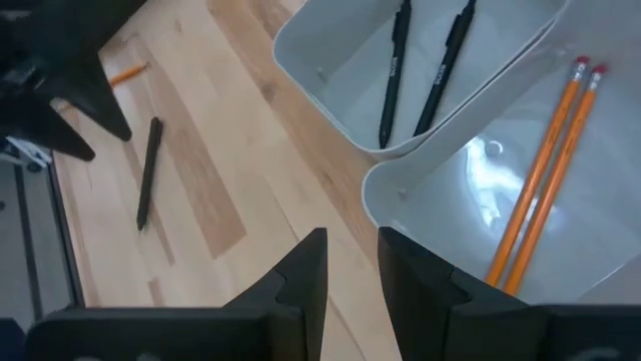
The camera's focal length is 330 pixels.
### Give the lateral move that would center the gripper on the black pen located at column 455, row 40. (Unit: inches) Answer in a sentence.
The lateral move that lines the hand up with the black pen located at column 455, row 40 is 3.9 inches right.

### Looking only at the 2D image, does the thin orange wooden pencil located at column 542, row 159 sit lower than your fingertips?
No.

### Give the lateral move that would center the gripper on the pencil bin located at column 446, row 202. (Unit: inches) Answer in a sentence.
The lateral move that lines the hand up with the pencil bin located at column 446, row 202 is 3.3 inches right.

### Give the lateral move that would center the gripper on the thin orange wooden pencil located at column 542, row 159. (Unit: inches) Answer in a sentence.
The lateral move that lines the hand up with the thin orange wooden pencil located at column 542, row 159 is 5.6 inches right.

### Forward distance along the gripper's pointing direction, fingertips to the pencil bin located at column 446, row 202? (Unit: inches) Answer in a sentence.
To be level with the pencil bin located at column 446, row 202, the gripper must still advance 5.2 inches.

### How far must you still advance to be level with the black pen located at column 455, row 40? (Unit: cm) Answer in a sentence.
In the gripper's forward direction, the gap from the tips to the black pen located at column 455, row 40 measures 19.5 centimetres.

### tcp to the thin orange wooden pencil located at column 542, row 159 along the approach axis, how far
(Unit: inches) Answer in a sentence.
Projected onto the approach axis, the distance from the fingertips to the thin orange wooden pencil located at column 542, row 159 comes to 4.7 inches.

